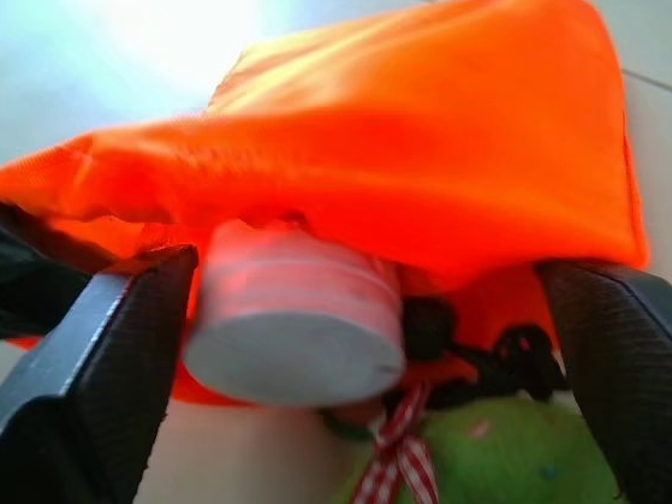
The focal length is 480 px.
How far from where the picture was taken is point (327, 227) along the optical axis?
0.09 metres

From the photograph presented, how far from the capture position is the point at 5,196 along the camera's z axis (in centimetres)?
10.0

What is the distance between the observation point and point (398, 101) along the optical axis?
0.10 m

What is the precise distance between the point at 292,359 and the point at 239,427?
43 mm

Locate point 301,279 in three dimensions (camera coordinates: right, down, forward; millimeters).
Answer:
(-7, 5, 88)

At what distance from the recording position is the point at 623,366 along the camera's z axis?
0.07m

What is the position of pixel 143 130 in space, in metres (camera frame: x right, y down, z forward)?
(-0.037, -0.023, 0.089)

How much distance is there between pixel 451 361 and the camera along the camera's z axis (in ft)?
0.37

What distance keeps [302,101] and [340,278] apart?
37mm

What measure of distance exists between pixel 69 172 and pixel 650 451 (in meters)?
0.11

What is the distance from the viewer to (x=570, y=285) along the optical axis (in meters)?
0.09

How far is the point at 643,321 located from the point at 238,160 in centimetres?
6.9

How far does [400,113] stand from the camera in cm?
9.3

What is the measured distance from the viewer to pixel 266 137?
89 millimetres

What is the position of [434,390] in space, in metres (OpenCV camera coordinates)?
(0.024, 0.033, 0.116)

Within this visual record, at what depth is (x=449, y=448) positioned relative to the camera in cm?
10.8

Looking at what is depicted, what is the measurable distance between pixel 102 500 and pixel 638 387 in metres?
0.08
